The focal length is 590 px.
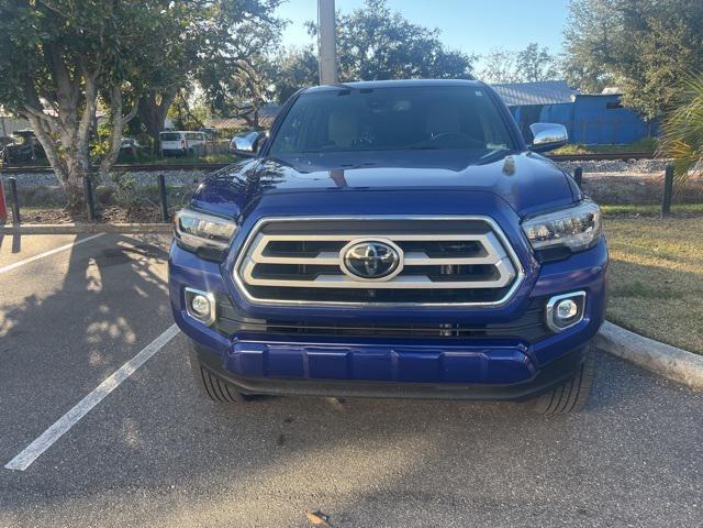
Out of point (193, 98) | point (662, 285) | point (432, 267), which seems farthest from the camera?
point (193, 98)

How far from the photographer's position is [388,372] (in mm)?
2578

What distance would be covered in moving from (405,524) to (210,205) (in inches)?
69.6

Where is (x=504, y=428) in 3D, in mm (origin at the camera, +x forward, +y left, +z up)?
(3199, -835, -895)

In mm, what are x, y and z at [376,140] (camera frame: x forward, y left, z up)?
(4109, -173, 865)

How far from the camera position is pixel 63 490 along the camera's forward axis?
2.76m

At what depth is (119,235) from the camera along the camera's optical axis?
956 centimetres

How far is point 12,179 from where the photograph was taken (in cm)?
1030

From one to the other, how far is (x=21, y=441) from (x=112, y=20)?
24.8 feet

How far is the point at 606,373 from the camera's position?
3844mm

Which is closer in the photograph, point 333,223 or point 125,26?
point 333,223

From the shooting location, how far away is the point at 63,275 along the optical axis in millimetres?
6930

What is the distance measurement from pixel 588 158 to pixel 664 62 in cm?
970

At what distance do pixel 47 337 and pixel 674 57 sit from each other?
2692 cm

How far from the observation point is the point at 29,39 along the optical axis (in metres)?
8.16

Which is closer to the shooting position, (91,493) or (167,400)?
(91,493)

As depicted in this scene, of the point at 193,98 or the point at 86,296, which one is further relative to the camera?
the point at 193,98

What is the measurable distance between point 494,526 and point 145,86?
10.1m

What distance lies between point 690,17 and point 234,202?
2663 centimetres

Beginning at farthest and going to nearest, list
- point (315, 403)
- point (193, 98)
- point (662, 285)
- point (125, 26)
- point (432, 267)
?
1. point (193, 98)
2. point (125, 26)
3. point (662, 285)
4. point (315, 403)
5. point (432, 267)

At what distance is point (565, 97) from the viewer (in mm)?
41031

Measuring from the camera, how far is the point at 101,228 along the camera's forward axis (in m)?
9.84

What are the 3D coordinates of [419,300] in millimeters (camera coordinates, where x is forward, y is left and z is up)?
(2615, -301, -164)
